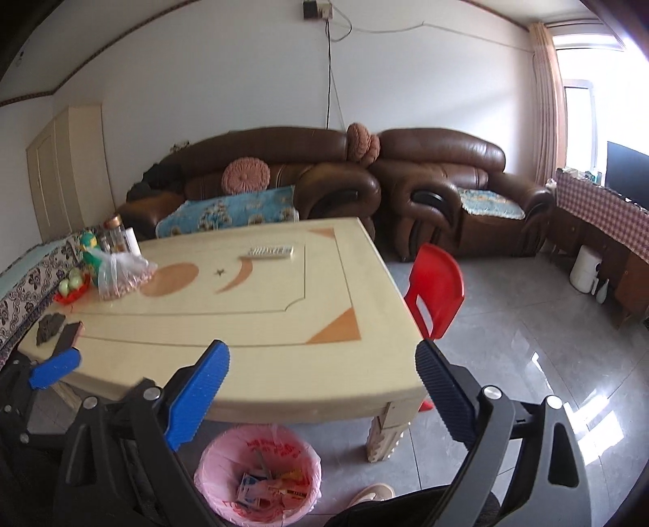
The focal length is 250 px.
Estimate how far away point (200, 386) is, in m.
0.092
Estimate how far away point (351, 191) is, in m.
1.330
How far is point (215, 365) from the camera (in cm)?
10.7
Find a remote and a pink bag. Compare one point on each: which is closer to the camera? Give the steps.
Remote: at (282, 251), depth ≈ 73.8 cm
Pink bag: at (231, 456), depth ≈ 45.6 cm
Compare the depths: 45.6 < 73.8
Answer: pink bag
